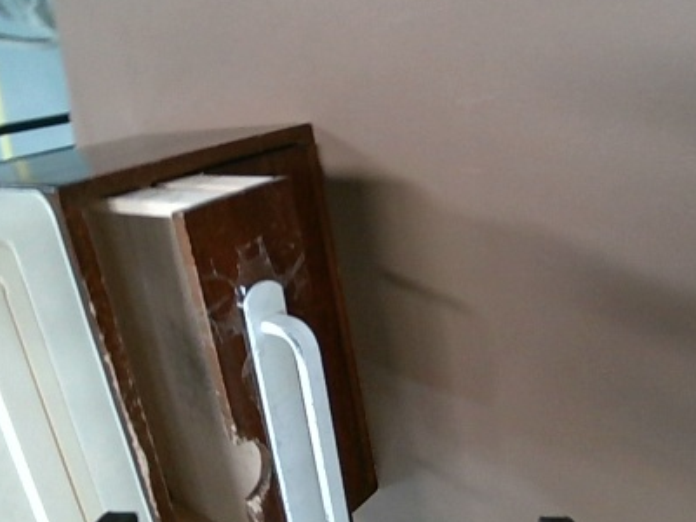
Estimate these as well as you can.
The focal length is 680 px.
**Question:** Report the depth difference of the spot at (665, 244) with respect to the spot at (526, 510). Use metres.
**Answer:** -0.147

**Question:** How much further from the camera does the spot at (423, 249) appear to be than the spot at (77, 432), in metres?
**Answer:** 0.077

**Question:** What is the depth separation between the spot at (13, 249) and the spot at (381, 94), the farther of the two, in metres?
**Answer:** 0.089

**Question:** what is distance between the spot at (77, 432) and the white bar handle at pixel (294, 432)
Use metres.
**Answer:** 0.137

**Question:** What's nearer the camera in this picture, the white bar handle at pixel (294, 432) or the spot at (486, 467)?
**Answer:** white bar handle at pixel (294, 432)

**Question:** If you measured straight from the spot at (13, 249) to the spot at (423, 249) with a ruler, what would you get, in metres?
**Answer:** 0.272

